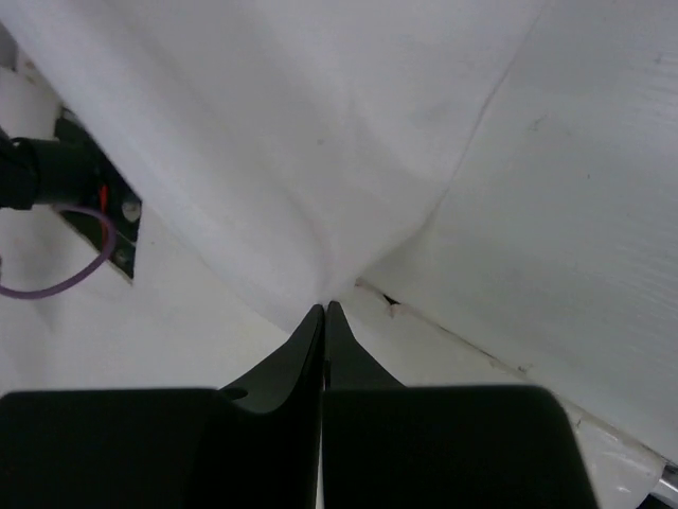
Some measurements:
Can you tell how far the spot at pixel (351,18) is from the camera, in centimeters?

About 24.1 cm

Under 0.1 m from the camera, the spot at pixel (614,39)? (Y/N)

N

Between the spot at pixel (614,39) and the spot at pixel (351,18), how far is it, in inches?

About 5.4 in

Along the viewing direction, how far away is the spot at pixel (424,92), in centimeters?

About 22.2 cm

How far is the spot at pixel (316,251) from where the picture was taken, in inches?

About 10.5 in

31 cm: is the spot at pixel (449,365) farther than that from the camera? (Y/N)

N

